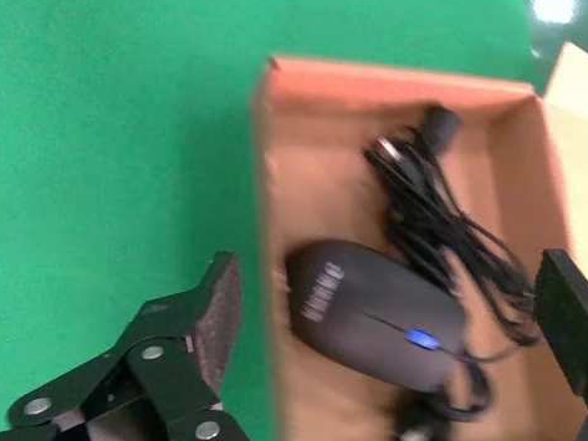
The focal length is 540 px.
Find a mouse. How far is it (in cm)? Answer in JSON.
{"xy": [374, 317], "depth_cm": 28.7}
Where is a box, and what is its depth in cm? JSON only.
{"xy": [576, 168], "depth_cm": 42.0}
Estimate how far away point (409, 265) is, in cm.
33.3
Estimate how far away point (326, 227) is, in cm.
32.3
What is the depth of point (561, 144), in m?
0.42
